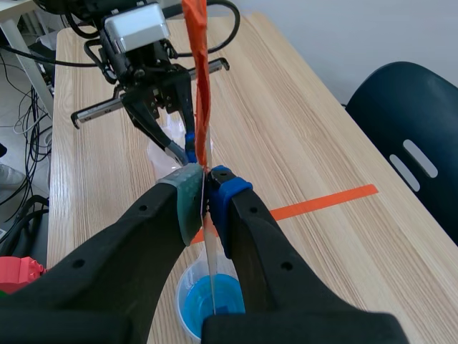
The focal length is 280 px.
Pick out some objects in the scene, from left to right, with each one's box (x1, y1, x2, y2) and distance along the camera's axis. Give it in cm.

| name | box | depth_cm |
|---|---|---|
| red plastic block | [0, 257, 46, 294] | 33.4 |
| clear plastic bag | [147, 115, 185, 181] | 40.4 |
| clear plastic cup | [175, 250, 245, 343] | 35.4 |
| blue liquid | [181, 274, 245, 338] | 35.1 |
| orange tape | [191, 184, 379, 244] | 46.6 |
| dark blue chair | [346, 62, 458, 244] | 63.9 |

